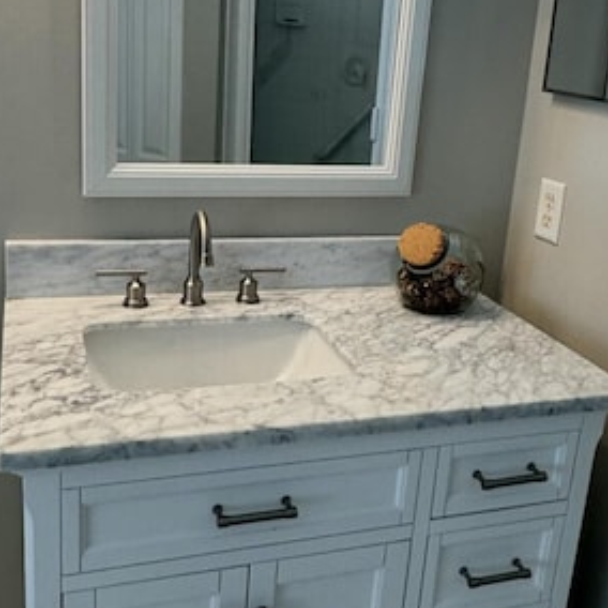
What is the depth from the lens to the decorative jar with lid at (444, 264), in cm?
160.0
